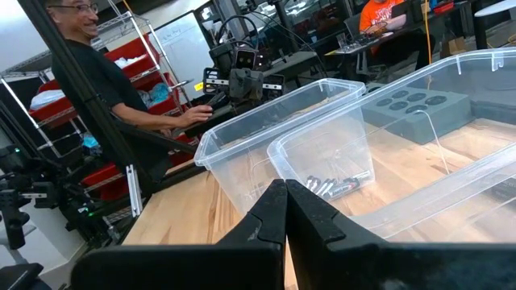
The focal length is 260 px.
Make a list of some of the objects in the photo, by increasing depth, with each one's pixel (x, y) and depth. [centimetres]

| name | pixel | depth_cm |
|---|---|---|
| clear plastic bin | [234, 151] | 36.0 |
| clear plastic bin | [427, 155] | 40.6 |
| gray foam block | [448, 112] | 43.6 |
| red storage bin | [47, 111] | 232.7 |
| red storage bin | [167, 106] | 250.7 |
| whiteboard | [25, 41] | 258.6 |
| red storage bin | [135, 48] | 273.3 |
| metal wire shelf | [122, 25] | 298.2 |
| whiteboard | [184, 43] | 308.7 |

